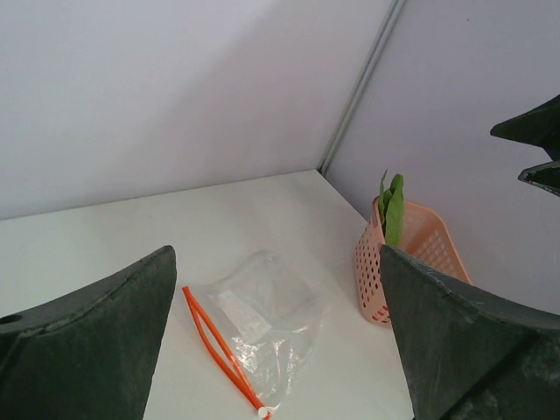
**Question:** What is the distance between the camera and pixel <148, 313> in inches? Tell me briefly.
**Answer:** Estimated at 4.6 inches.

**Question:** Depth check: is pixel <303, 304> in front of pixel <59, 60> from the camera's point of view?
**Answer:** nope

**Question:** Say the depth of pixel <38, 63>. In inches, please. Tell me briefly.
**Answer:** Depth: 21.3 inches.

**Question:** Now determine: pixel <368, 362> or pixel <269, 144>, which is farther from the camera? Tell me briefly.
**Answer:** pixel <269, 144>

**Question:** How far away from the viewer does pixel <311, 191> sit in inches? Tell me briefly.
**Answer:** Close to 42.0 inches.

